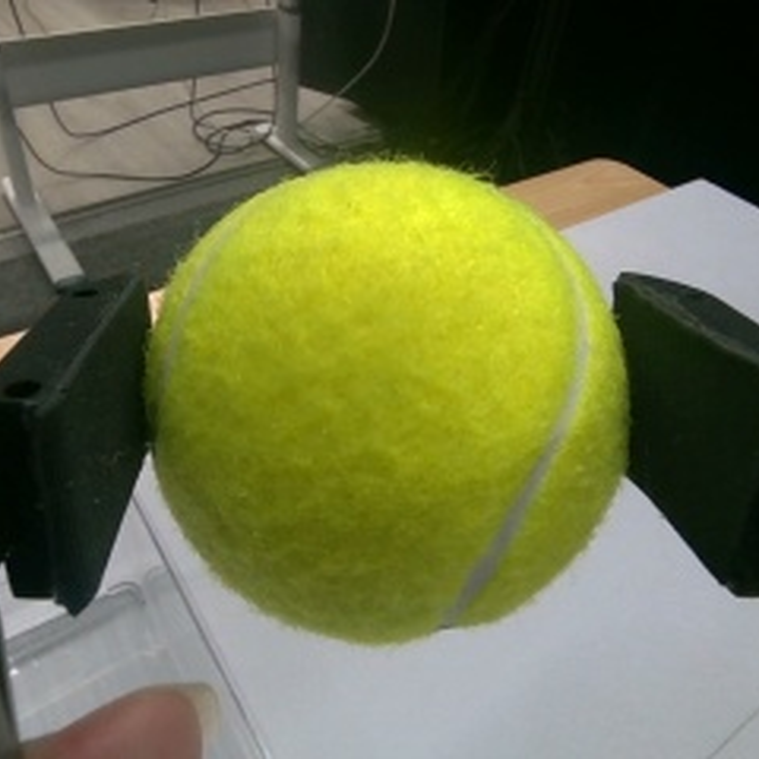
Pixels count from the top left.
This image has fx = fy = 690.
gripper opening for the tennis ball: 67mm.
